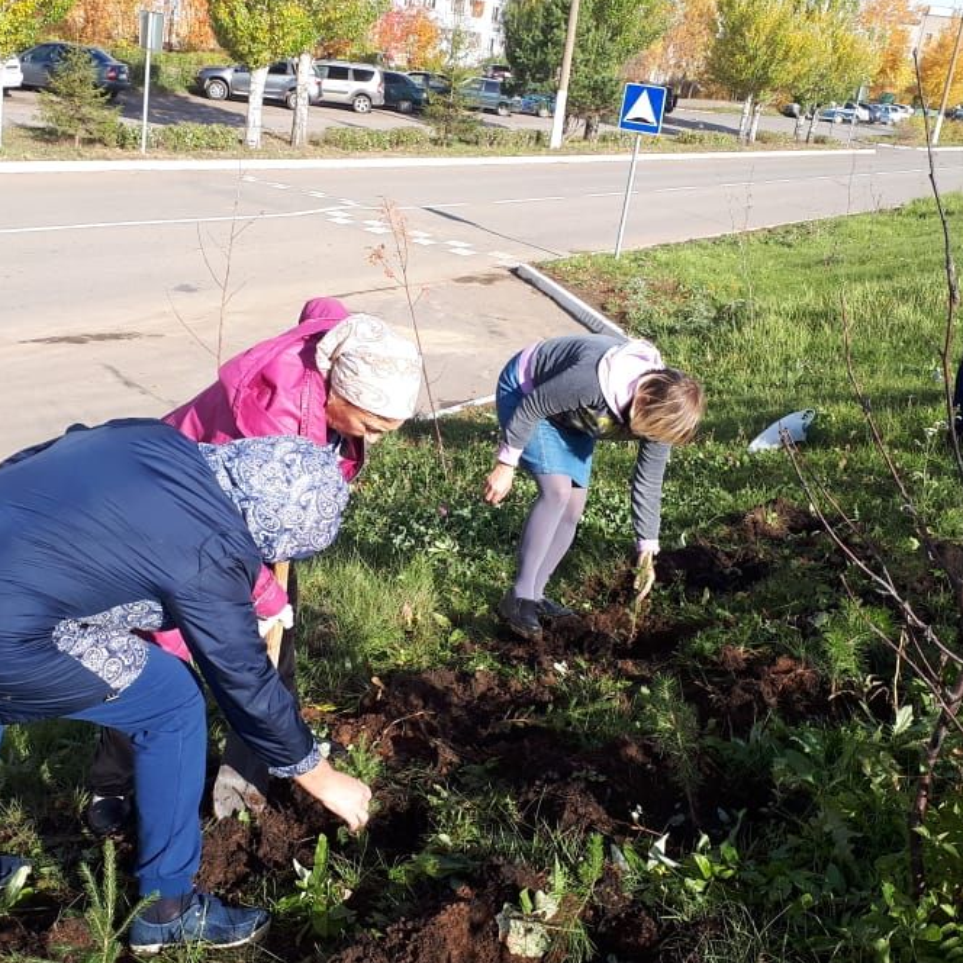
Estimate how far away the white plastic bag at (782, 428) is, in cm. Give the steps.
Opposite edges: (750, 441), (812, 423)
Physical span: about 36.6 cm
Span in pixels = sqrt((812 - 750)^2 + (441 - 423)^2) = 65 px
Focal length: about 1120 px
Distance from the camera = focal length * physical span / span in pixels = 1120 * 36.6 / 65 = 630.6 cm
